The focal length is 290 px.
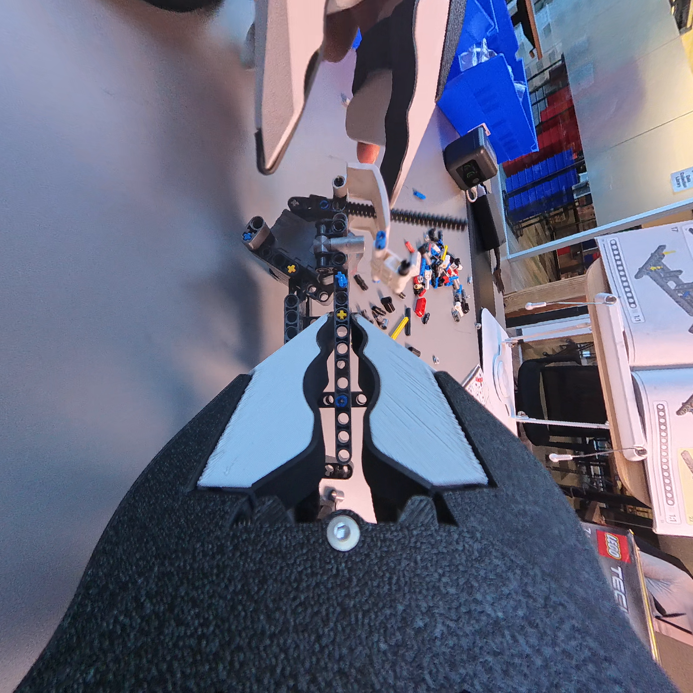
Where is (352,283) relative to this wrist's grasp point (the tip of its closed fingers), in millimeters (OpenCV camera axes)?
(5, -41, 100)

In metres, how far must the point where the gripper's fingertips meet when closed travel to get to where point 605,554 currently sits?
0.498

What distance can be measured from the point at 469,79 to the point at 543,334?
72.1 cm

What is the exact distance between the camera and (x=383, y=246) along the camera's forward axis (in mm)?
149

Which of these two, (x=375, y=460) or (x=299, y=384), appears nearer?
(x=375, y=460)

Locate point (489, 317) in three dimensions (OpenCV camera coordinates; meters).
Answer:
(0.256, -0.052, 0.521)

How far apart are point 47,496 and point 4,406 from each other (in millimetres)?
35

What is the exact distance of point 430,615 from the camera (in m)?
0.043

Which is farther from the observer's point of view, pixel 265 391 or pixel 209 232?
pixel 209 232

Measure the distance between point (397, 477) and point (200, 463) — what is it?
0.151ft

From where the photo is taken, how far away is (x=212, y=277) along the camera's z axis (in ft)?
0.529

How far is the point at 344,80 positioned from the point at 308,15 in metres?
0.231

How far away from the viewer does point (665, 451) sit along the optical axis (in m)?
0.345

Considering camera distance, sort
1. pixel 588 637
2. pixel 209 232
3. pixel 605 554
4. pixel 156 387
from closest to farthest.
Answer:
pixel 588 637
pixel 156 387
pixel 209 232
pixel 605 554

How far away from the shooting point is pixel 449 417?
0.262 ft

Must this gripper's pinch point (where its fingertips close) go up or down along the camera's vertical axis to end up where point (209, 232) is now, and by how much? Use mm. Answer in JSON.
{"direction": "up", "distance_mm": 50}

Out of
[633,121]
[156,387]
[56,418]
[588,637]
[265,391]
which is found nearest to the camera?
[588,637]

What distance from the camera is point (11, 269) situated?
4.18 inches

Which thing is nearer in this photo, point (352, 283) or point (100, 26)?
point (100, 26)

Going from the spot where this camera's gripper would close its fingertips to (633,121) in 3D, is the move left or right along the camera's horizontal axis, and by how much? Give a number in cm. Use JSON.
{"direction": "right", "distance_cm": 318.9}

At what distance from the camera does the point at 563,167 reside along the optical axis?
388.1 centimetres

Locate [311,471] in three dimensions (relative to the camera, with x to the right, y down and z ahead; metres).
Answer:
(-0.009, 0.031, 0.071)

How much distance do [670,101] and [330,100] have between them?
16.361ft

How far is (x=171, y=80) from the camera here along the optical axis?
16.0cm

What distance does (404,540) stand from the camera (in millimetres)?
51

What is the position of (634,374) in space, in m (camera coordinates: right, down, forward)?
(0.361, 0.035, 0.365)

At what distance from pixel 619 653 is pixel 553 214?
18.665 ft
